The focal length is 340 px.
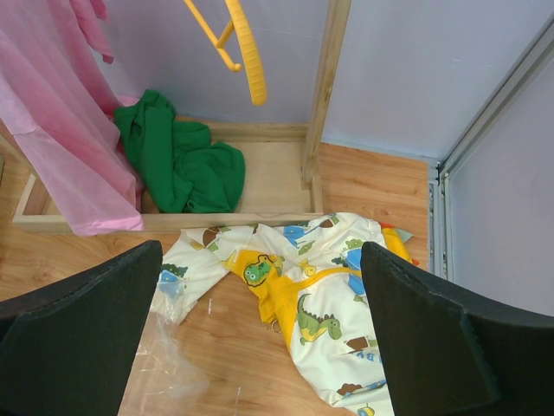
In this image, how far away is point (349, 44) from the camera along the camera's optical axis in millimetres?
584

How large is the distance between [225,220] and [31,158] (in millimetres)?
327

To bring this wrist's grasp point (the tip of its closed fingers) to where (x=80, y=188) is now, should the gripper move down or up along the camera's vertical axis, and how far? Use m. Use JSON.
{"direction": "up", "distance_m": 0.039}

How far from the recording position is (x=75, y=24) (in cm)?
52.0

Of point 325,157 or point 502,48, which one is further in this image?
point 325,157

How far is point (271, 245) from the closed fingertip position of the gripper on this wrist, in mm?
447

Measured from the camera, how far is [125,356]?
0.115 m

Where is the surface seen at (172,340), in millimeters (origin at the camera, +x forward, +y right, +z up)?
(506, -154, -203)

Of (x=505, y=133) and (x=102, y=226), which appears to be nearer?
(x=102, y=226)

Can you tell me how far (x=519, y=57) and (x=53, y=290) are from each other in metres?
0.699

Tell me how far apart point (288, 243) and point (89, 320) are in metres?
0.502

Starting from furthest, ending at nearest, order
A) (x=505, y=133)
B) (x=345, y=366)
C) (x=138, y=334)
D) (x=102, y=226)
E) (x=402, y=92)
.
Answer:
(x=402, y=92), (x=505, y=133), (x=345, y=366), (x=102, y=226), (x=138, y=334)

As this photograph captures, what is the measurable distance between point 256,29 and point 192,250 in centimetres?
41.0

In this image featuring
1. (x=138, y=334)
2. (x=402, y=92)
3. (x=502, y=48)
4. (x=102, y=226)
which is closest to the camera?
(x=138, y=334)

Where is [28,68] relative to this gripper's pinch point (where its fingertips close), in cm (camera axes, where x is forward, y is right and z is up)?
(14.9, -21.4, 14.3)

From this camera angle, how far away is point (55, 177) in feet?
1.173

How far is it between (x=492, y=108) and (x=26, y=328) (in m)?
0.732

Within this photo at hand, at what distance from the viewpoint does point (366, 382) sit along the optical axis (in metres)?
0.471

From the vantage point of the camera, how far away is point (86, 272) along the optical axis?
104mm

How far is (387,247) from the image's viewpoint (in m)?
0.598

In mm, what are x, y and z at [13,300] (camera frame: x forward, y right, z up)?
(83, -65, -24)

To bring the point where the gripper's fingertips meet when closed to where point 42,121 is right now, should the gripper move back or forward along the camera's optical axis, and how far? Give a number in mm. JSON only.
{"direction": "forward", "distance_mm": 173}

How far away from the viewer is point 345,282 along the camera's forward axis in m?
0.540

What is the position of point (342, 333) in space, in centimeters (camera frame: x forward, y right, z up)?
(50.5, 10.2, -19.2)

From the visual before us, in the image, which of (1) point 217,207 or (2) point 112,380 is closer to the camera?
(2) point 112,380

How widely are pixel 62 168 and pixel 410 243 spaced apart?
586 mm

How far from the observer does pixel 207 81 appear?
0.712 meters
